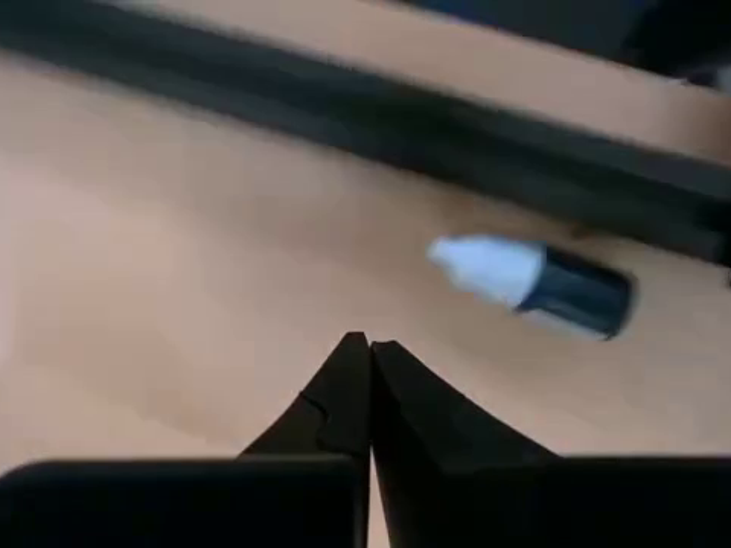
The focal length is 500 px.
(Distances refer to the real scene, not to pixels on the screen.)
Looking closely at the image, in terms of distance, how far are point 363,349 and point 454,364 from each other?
5.9cm

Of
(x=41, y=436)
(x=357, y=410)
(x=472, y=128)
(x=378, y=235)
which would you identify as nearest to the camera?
(x=357, y=410)

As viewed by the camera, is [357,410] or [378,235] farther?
[378,235]

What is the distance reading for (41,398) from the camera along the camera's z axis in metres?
0.164

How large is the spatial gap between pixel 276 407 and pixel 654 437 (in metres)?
0.111

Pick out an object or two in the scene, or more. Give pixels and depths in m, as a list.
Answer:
- small black-and-white marker [533,285]: 0.123 m
- black frame rail [451,130]: 0.118 m

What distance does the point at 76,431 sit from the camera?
6.53 inches

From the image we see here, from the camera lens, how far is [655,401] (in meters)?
0.145

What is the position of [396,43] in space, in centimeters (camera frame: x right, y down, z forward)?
(0.8, -5.8, 12.4)

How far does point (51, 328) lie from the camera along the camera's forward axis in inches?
6.14

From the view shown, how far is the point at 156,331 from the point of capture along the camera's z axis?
0.153m

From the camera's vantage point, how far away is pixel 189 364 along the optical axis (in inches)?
6.09

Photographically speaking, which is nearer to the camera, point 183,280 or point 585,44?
point 585,44

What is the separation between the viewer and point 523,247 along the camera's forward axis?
0.409 ft

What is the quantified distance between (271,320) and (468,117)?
0.079 metres

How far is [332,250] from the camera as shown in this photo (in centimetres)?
14.1

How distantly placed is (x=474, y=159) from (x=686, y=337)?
0.252ft

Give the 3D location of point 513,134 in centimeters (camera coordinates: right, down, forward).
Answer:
(3.4, -3.2, 11.7)
